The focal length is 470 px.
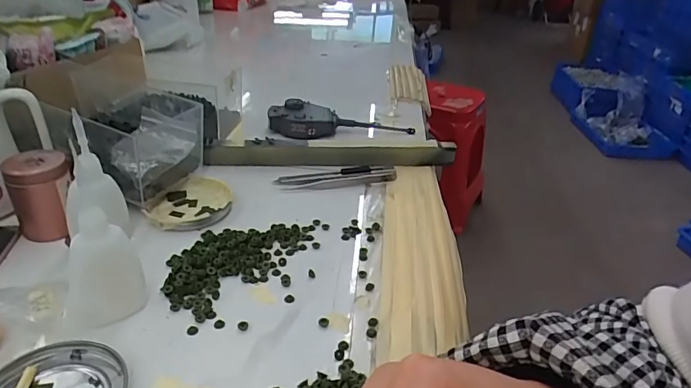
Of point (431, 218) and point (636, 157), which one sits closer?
point (431, 218)

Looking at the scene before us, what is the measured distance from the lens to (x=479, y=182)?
1.958 metres

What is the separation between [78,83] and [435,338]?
485mm

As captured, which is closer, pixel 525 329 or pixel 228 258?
pixel 525 329

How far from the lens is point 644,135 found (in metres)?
2.511

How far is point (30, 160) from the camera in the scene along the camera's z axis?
1.229 ft

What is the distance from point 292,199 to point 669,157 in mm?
2555

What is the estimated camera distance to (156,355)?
0.983ft

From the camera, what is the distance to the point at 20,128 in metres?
0.415

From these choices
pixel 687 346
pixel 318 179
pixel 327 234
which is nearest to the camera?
pixel 687 346

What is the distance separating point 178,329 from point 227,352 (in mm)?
40

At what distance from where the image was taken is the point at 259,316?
0.334 meters

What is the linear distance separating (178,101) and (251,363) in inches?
10.73

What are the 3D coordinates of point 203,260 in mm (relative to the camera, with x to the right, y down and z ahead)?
(-112, 53, 372)

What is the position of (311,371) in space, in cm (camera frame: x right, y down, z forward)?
(-2.1, 11.1, 29.5)

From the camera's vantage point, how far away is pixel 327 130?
599 mm

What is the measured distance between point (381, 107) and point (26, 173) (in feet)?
1.533

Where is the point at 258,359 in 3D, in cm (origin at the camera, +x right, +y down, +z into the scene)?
(-5.6, 10.6, 30.1)

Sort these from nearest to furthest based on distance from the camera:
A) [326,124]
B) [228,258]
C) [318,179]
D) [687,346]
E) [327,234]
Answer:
[687,346] → [228,258] → [327,234] → [318,179] → [326,124]

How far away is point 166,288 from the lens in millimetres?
346

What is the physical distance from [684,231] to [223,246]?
1.917 meters

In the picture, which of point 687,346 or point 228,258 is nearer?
point 687,346

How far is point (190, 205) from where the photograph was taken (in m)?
0.451
